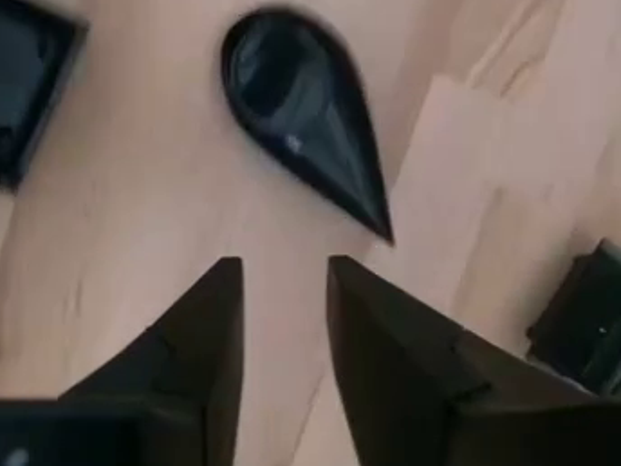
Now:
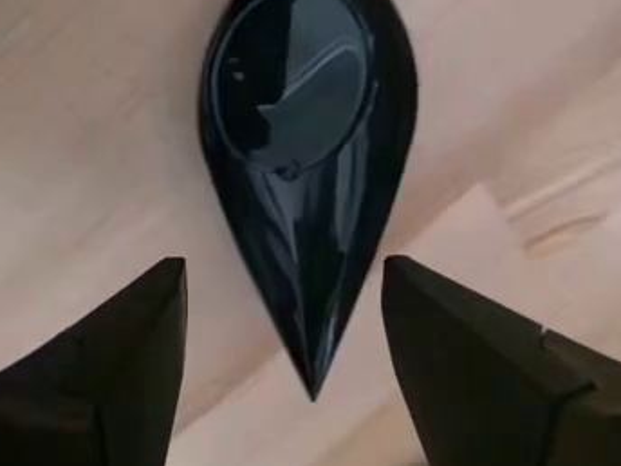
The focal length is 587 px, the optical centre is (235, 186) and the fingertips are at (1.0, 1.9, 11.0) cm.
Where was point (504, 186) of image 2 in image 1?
[456, 66]
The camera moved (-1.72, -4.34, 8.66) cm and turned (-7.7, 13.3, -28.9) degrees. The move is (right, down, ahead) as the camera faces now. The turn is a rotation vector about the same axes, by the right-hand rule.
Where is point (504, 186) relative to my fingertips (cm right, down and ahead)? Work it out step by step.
In image 1: (456, 66)
Lens distortion: small
With the camera's turn undone = (456, 66) rotated by (7.7, -13.3, 28.9) degrees = (366, 81)
Parallax in x = 366 - 504 = -138 px
Pixels from centre = 366 - 235 = 131 px
Depth = (focal length * move right - pixels from centre * move ahead) / parallax = (587 * (-1.72) - 131 * 8.66) / (-138) = (-1009.64 - 1134.46) / (-138) = -2144.1 / (-138) = 15.5 cm
Right of the camera = (x - centre x) * depth / focal length = (504 - 235) * 15.5 / 587 = 7.1 cm
Down from the camera = (y - centre y) * depth / focal length = (186 - 186) * 15.5 / 587 = 0.0 cm
Offset = (right, down, depth) - fingertips = (7.1, 0.0, 15.5) - (1.0, 1.9, 11.0) = (6.1, -1.9, 4.5) cm
Between the fingers? no
